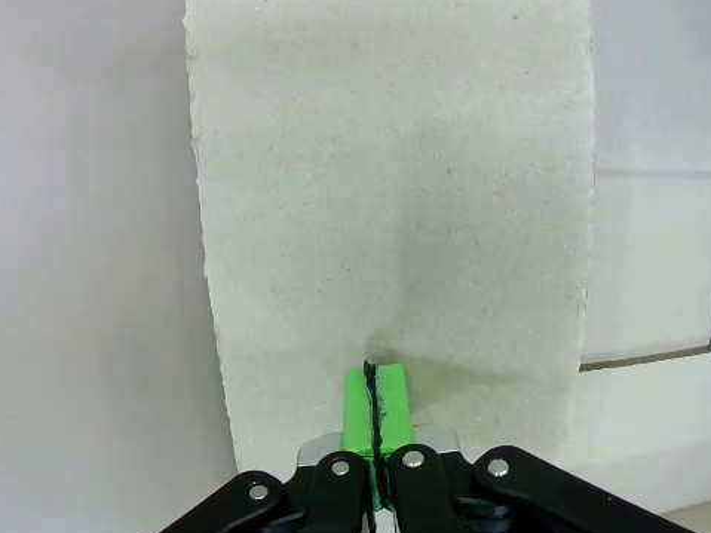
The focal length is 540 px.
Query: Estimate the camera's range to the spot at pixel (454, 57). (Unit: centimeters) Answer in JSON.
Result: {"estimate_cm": 12.8}
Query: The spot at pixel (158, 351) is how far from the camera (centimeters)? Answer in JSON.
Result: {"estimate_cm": 26.8}
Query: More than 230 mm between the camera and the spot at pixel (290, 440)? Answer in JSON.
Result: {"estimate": false}
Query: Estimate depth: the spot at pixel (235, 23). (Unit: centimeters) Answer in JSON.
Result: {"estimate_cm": 12.9}
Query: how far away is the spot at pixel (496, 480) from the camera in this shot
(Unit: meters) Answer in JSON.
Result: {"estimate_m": 0.095}
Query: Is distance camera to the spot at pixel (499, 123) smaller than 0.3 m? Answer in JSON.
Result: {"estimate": true}
